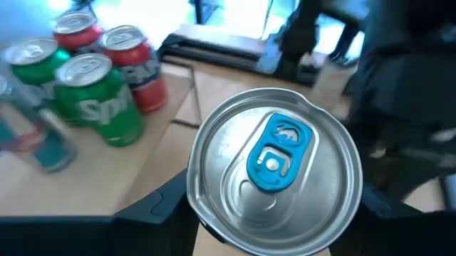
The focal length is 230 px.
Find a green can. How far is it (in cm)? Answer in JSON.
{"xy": [94, 94], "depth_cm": 25.1}
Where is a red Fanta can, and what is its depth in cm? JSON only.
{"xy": [78, 31], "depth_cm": 29.9}
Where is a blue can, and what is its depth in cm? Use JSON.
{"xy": [21, 132], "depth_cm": 24.9}
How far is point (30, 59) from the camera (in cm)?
26.2
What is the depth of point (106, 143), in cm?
34.0
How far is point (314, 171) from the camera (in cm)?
7.4
